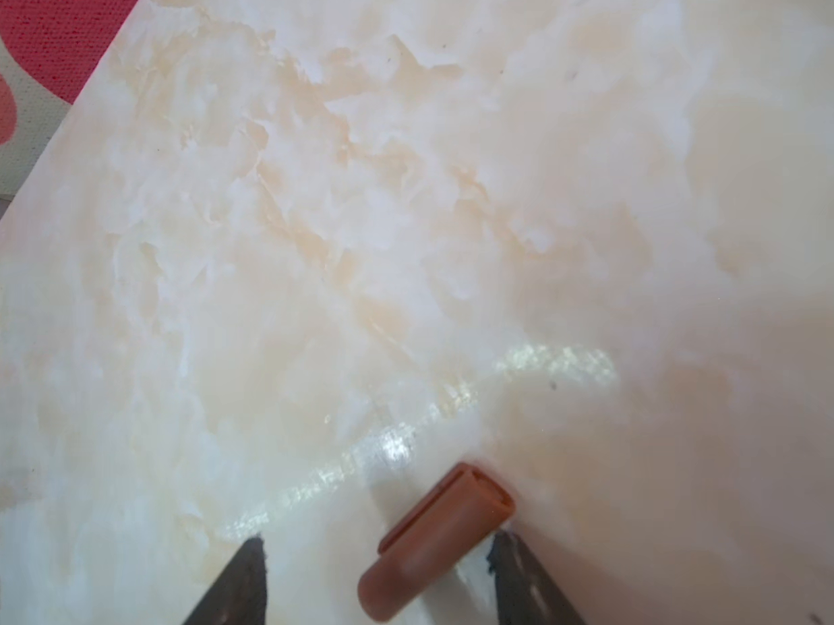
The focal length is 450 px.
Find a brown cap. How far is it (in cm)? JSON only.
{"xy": [464, 508], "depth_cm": 9.6}
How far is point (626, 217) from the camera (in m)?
0.095
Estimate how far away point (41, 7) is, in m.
0.262
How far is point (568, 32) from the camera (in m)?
0.107
